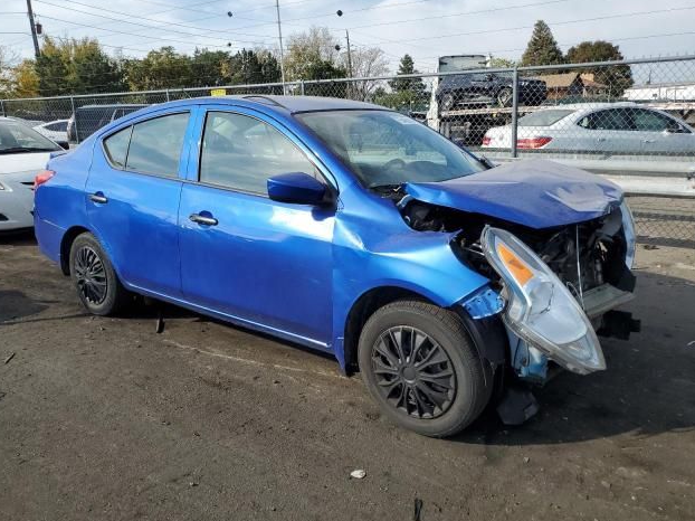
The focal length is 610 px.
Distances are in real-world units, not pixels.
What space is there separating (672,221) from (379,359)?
7.06 meters

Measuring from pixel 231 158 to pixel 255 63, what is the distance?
66.6 meters

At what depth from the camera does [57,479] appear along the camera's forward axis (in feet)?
9.44

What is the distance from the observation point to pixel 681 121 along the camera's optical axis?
1015 centimetres

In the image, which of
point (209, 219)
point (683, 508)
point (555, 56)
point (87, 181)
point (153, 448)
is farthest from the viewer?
point (555, 56)

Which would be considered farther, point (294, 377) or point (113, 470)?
point (294, 377)

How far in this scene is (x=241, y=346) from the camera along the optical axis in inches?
174

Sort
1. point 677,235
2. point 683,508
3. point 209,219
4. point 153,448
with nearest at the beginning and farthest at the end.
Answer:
point 683,508, point 153,448, point 209,219, point 677,235

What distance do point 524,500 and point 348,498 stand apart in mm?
774

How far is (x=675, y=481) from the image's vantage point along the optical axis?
2.79 metres

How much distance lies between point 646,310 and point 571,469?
2.65 meters

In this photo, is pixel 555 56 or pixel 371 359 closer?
pixel 371 359

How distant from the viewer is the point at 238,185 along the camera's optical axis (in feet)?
12.6

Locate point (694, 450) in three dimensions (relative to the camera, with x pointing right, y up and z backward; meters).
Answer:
(1.72, -0.94, -3.04)

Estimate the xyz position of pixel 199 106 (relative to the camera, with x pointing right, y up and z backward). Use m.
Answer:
(-1.01, 1.05, -4.18)

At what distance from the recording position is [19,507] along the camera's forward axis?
268 centimetres

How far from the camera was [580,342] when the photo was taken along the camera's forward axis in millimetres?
2740

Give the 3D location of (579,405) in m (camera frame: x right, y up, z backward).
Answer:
(1.32, -0.82, -3.49)

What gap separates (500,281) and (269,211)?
1.42m

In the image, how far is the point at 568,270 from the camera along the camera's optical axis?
10.9 feet

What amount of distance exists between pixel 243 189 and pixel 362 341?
1255 millimetres

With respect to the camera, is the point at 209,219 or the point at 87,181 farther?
the point at 87,181

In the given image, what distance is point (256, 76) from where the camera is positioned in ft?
214
